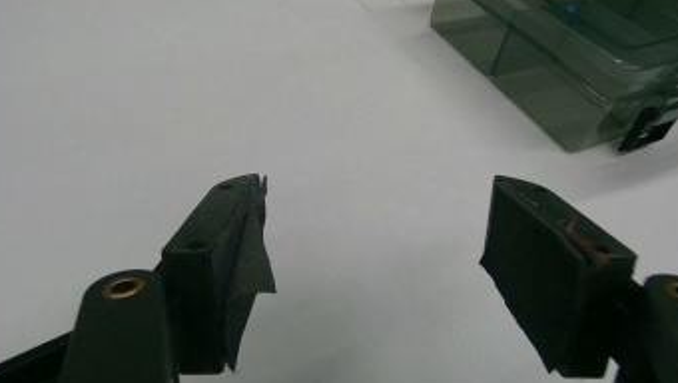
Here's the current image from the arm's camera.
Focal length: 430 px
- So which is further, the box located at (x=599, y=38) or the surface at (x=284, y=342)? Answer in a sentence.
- Between the box located at (x=599, y=38) and the surface at (x=284, y=342), the one lying at greater depth is the box located at (x=599, y=38).
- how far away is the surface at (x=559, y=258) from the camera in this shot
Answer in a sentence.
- Along the camera's viewing axis, the surface at (x=559, y=258) is 3.0 in out.
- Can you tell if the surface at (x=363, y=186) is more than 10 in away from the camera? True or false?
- false
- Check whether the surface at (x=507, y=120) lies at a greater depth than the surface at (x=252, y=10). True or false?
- false
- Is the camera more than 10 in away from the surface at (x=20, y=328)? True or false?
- false
